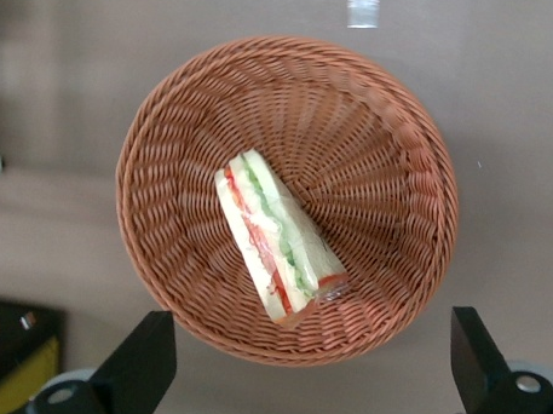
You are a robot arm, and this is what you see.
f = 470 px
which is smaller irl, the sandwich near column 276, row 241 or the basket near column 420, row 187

the sandwich

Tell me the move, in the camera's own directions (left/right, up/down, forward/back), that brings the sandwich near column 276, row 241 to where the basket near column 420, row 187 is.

right by 12.0 centimeters; up by 3.8 centimeters; forward by 5.2 centimeters

